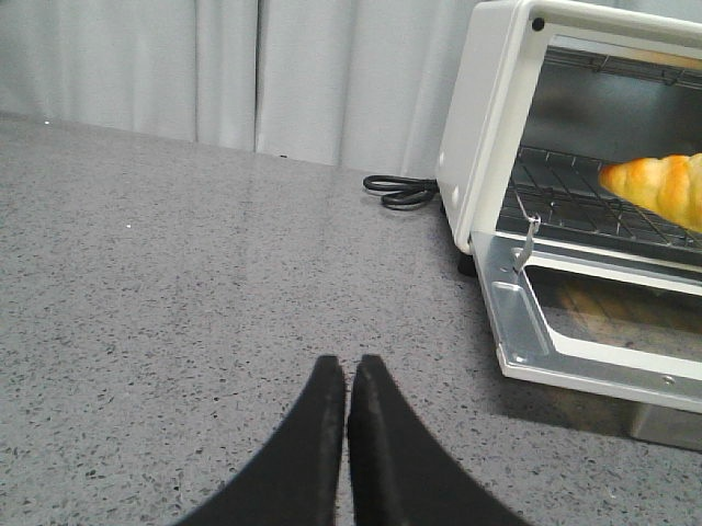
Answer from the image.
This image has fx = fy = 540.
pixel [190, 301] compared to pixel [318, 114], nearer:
Pixel [190, 301]
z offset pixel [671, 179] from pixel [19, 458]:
15.9cm
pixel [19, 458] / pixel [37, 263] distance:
16.9cm
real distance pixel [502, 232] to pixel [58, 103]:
55.1cm
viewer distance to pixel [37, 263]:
34.8cm
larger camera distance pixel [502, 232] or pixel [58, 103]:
Pixel [58, 103]
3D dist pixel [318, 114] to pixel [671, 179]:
39.2cm
